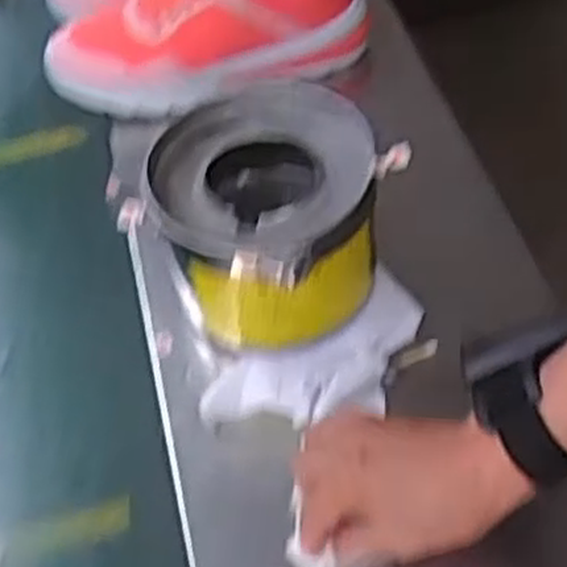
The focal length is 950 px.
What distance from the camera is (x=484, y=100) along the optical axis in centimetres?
164.6

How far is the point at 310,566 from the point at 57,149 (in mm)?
422

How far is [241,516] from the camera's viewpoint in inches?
22.13

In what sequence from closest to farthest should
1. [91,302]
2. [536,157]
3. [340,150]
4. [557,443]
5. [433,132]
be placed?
[557,443], [340,150], [91,302], [433,132], [536,157]

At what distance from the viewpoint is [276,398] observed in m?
0.599

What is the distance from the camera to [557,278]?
1719 mm

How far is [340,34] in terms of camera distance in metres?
0.760

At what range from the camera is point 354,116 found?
0.589 metres

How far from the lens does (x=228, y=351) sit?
2.094ft

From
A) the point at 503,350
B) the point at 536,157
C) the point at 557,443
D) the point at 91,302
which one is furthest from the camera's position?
the point at 536,157

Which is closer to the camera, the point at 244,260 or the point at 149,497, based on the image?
the point at 244,260

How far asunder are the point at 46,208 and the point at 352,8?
294 mm

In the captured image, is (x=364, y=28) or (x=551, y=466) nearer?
(x=551, y=466)

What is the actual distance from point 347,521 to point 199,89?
401 mm

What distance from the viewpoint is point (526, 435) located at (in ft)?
1.458

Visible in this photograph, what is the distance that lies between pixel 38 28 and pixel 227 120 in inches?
19.41

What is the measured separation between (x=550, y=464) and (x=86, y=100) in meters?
0.494

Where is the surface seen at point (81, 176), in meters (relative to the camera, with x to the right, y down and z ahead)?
(-0.168, -0.089, 0.780)

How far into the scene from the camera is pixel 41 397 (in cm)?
68.1

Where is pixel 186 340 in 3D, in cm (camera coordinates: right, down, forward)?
(-6.5, 3.8, 63.7)

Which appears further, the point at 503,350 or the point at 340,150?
the point at 340,150

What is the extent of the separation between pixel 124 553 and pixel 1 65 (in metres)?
0.607

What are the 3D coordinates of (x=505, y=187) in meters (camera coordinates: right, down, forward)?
(0.396, -0.171, 1.693)
